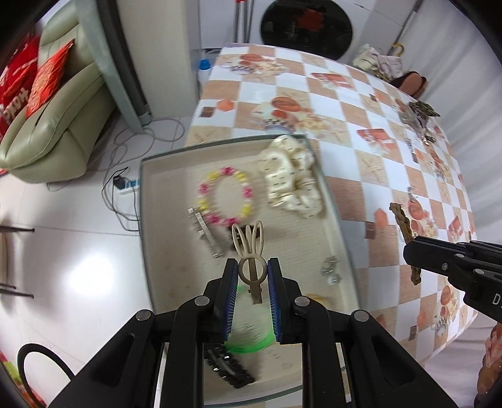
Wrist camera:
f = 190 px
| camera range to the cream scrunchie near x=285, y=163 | 19.8 centimetres |
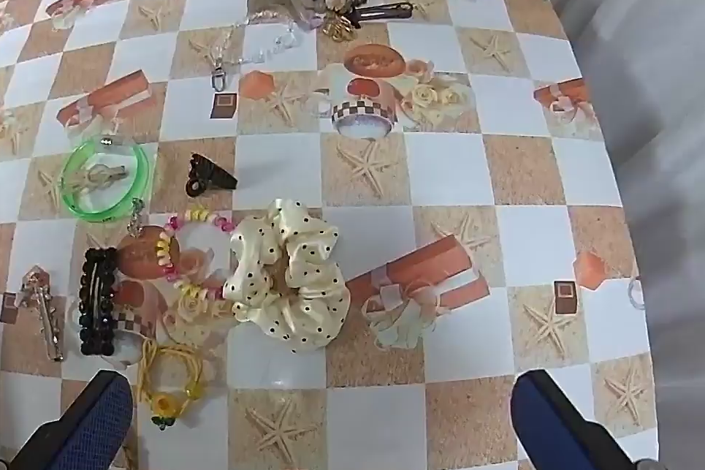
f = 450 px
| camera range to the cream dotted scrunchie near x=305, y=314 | 28.7 centimetres |
